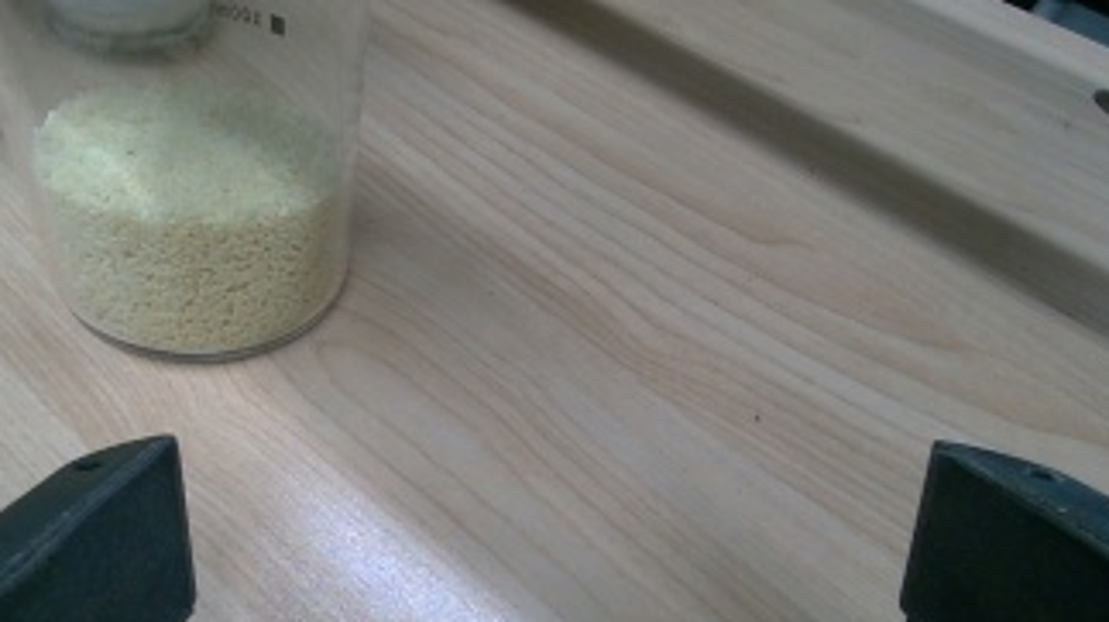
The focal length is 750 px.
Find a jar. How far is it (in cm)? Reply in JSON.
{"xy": [173, 97], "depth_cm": 10.3}
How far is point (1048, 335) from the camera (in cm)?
20.3
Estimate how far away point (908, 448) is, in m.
0.163
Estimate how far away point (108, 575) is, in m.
0.071
